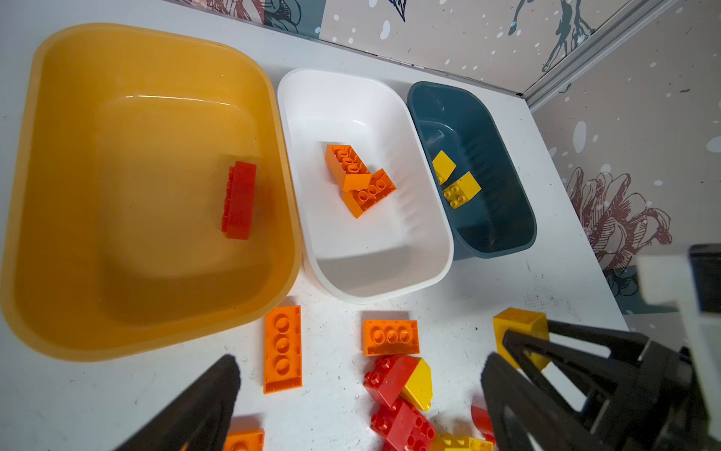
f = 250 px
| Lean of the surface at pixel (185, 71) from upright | 10° |
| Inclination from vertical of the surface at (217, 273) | 89° |
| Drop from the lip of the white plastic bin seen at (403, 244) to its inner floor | 6.2 cm |
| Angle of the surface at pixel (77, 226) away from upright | 8° |
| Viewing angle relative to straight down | 32° |
